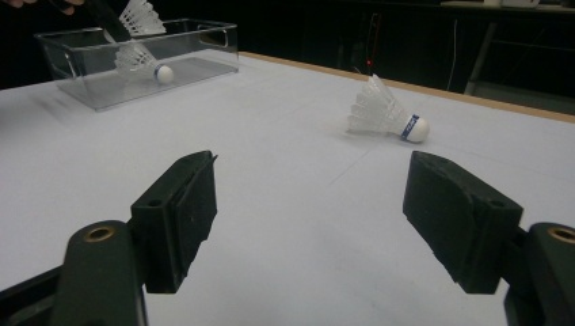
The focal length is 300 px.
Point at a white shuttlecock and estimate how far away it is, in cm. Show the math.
Position in the image: (139, 65)
Opposite edges: (117, 59), (166, 65)
Apparent size = sqrt((166 - 117)^2 + (65 - 59)^2) = 49 px
Physical size: about 6.2 cm
Depth = focal length * physical size / apparent size = 300 * 6.2 / 49 = 38.0 cm
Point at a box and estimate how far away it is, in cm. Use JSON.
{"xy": [194, 49], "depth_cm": 44.2}
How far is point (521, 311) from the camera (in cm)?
6.5
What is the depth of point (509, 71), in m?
1.342
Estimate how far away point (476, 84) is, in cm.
143.4
